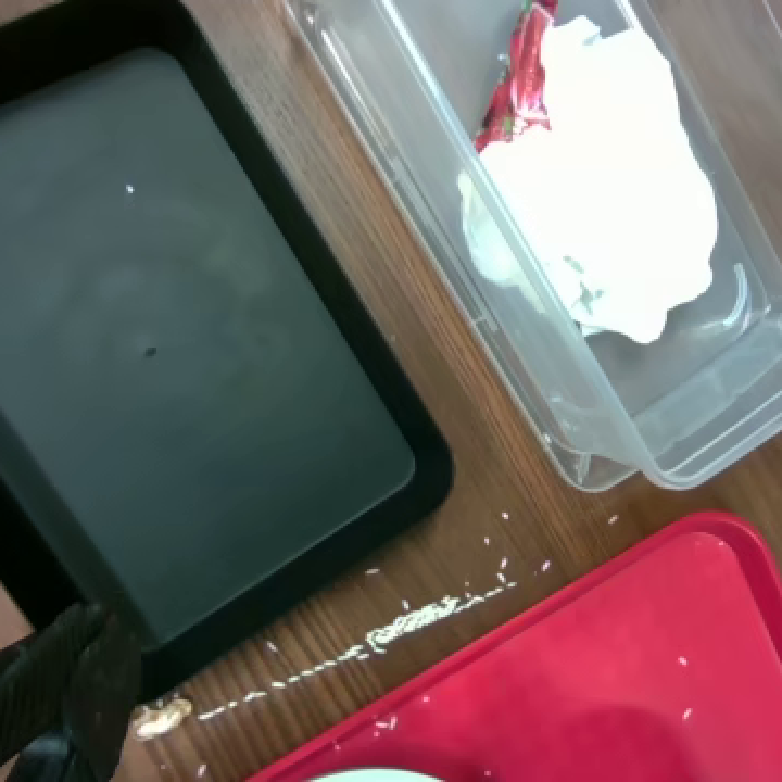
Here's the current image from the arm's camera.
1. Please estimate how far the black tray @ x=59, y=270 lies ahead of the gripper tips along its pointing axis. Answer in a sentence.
The forward distance from the fingertips along the gripper's axis to the black tray @ x=59, y=270 is 24.2 centimeters.
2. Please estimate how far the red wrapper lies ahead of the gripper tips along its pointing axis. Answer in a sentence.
The forward distance from the fingertips along the gripper's axis to the red wrapper is 31.7 centimeters.
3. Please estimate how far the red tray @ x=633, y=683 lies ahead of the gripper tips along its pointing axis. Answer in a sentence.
The forward distance from the fingertips along the gripper's axis to the red tray @ x=633, y=683 is 21.9 centimeters.
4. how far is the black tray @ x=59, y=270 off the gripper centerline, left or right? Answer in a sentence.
With respect to the gripper tips, the lateral displacement of the black tray @ x=59, y=270 is 18.9 centimeters to the left.
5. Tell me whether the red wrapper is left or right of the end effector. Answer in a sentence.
In this image, the red wrapper sits on the gripper's right.
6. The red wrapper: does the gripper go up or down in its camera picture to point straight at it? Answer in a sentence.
In the camera picture, the jaws need to travel toward the red wrapper by going up.
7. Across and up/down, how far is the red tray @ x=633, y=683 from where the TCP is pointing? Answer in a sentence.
The planar move that aligns the end effector with the red tray @ x=633, y=683 is 9.3 centimeters to the right and 25.6 centimeters down.
